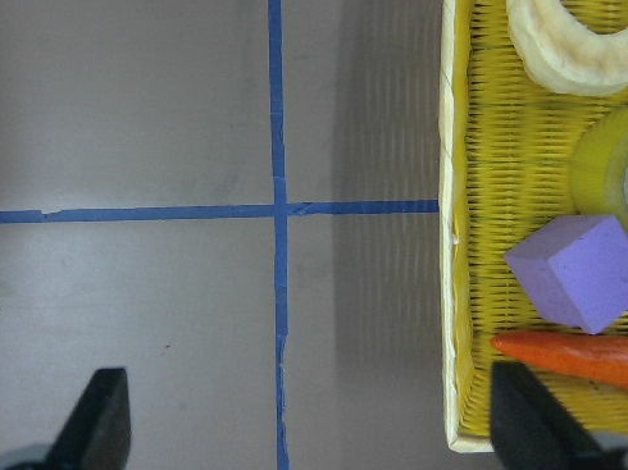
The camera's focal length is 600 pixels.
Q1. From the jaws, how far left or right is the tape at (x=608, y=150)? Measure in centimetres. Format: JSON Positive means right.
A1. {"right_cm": 22.6}

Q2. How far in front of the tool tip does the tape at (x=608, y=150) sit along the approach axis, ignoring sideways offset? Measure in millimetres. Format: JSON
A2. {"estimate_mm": 260}

